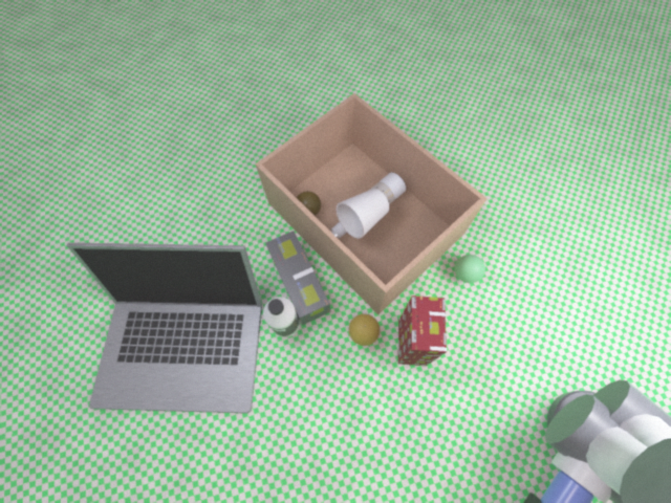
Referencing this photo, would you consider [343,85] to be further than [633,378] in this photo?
Yes

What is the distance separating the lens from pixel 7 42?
1.271 meters

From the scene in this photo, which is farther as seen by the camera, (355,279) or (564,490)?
(355,279)

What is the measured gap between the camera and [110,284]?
83.6 cm

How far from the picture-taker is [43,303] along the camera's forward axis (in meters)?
0.914

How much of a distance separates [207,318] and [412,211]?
558 millimetres

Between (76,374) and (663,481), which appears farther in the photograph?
(76,374)

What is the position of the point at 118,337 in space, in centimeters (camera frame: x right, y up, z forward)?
(-48.0, -19.2, 86.6)

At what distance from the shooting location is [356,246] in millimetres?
954

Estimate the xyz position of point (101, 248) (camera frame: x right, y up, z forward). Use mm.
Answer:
(-446, 5, 743)

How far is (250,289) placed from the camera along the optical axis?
83.5 cm

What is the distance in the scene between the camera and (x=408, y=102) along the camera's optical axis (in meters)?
1.139

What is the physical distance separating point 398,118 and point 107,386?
0.982m

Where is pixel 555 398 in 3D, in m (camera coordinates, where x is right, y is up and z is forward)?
(0.457, -0.306, 0.811)

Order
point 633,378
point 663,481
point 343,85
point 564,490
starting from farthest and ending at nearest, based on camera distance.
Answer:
point 343,85 → point 633,378 → point 564,490 → point 663,481

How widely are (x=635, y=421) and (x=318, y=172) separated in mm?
822

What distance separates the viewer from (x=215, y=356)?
0.846 metres

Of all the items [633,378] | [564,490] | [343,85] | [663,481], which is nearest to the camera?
[663,481]

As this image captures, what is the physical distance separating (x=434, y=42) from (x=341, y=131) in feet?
1.724

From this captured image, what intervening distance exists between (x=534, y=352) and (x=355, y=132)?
26.68 inches

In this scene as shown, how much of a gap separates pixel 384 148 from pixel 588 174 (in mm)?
552

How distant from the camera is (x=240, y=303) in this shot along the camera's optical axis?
2.883 ft

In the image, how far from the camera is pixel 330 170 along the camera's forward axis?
1045 mm
